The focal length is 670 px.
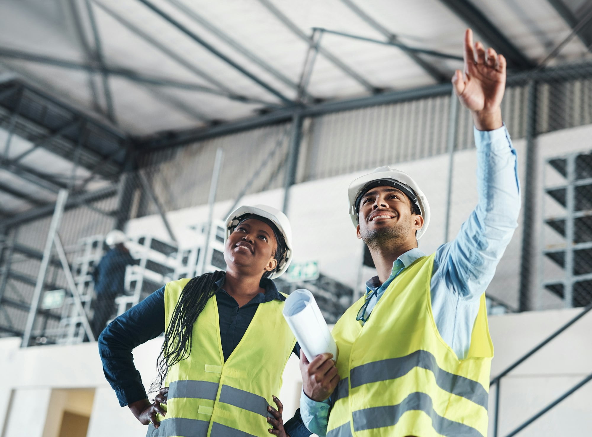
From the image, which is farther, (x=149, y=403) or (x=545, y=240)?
(x=545, y=240)

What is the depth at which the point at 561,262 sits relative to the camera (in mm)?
7129

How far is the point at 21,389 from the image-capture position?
7855mm

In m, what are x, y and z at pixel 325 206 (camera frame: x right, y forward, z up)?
(0.44, 9.97, 0.19)

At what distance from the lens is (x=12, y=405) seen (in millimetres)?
7809

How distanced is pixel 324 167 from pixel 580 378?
21.1ft

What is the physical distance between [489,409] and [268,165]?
707 cm

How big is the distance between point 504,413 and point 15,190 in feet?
41.3

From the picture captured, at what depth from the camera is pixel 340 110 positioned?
37.0 feet

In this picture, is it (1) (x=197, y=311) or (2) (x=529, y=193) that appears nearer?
(1) (x=197, y=311)

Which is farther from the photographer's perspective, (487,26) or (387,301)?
(487,26)

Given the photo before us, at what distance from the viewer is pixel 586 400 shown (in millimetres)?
5203

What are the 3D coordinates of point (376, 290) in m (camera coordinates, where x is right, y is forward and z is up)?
(0.25, 2.08, -0.22)

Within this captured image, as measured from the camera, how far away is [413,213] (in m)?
2.21

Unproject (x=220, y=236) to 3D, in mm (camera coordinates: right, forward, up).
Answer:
(-797, 7031, -187)

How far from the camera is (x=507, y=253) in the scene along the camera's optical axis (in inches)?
328

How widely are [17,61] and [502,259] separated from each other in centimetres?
862

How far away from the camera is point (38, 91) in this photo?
12180mm

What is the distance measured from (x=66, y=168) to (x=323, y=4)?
7449 millimetres

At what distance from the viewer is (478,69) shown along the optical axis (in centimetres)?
169

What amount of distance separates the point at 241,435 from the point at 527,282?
6.59 meters

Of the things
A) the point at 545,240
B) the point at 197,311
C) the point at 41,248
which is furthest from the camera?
the point at 41,248

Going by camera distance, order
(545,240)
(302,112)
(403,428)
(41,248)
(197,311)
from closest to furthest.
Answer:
(403,428)
(197,311)
(545,240)
(302,112)
(41,248)
